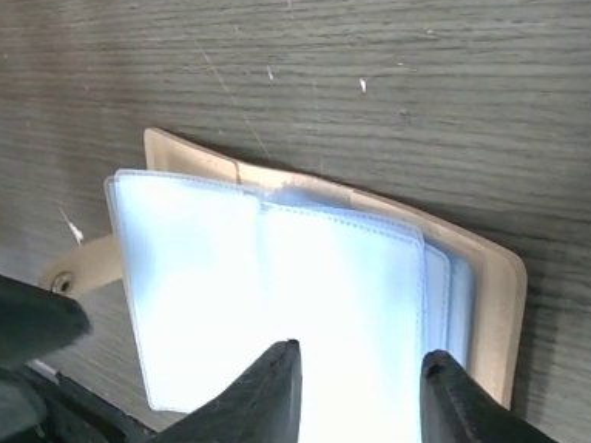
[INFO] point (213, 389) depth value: 23.8 cm.
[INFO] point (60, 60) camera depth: 28.4 cm.
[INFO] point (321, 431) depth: 20.7 cm.
